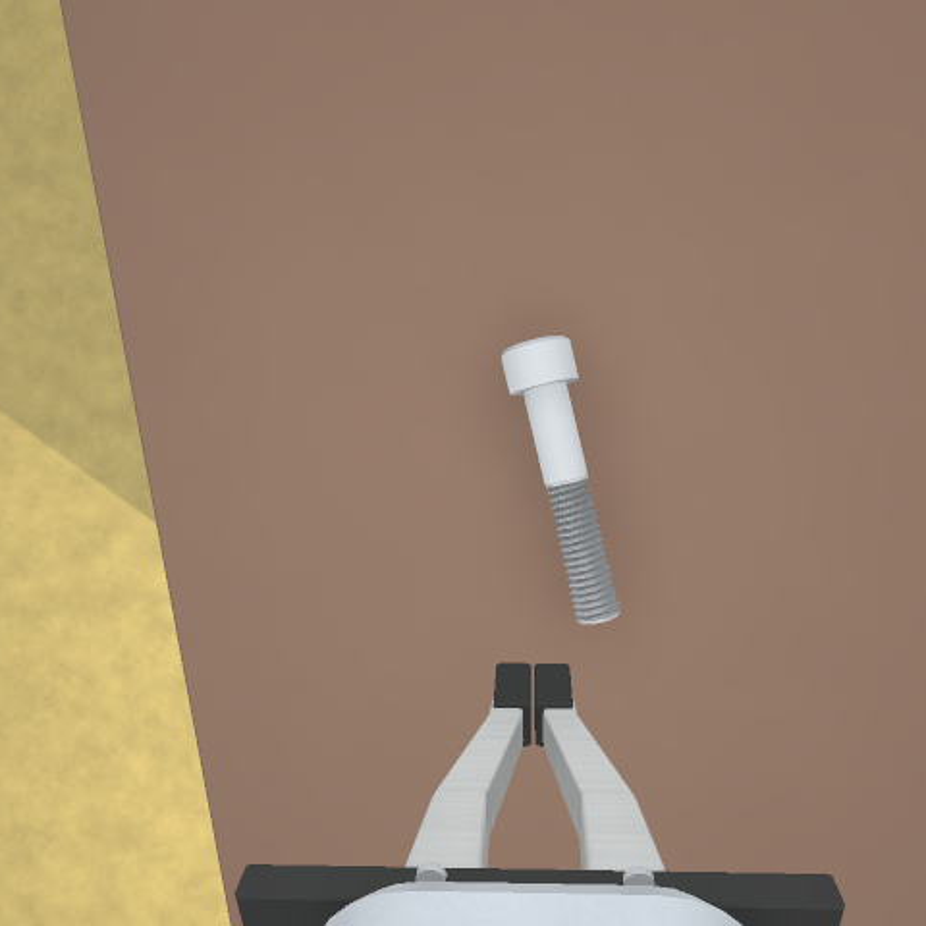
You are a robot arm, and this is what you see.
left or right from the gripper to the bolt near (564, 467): right
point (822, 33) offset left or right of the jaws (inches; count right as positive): 5.1
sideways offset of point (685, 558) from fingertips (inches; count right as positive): 2.8
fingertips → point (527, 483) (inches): 5.5
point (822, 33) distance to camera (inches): 11.6
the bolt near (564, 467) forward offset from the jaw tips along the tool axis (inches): 4.7
